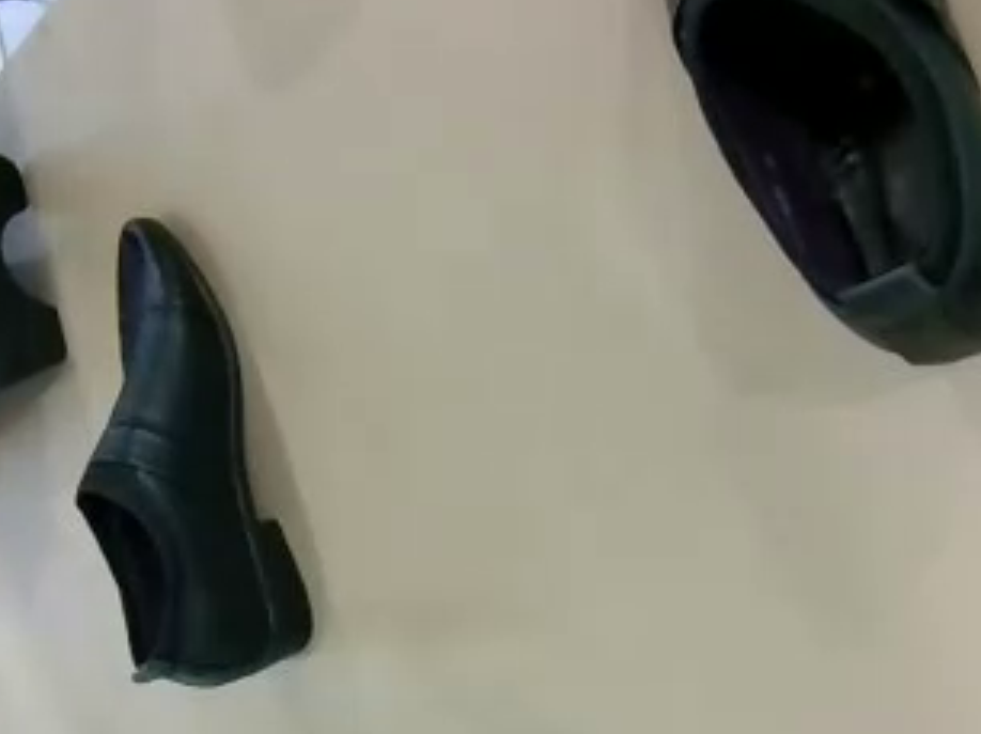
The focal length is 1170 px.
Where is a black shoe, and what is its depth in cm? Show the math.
Location: (206, 578)
Edges: (84, 479), (241, 434)
Apparent size = √((241 − 84)² + (479 − 434)²) = 163 px
Actual size ≈ 9.1 cm
Depth = focal length × actual size / apparent size = 1170 × 9.1 / 163 = 65.3 cm
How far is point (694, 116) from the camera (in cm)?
42.5
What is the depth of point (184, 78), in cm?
64.8
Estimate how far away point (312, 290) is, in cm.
60.2
